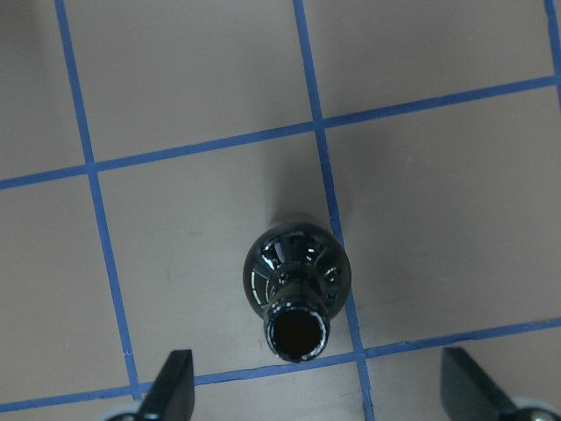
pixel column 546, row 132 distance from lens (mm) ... 402
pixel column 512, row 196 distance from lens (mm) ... 408
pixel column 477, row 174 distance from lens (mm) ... 408
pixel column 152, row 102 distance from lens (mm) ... 418
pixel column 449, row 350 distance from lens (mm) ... 141
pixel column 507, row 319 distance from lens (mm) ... 416
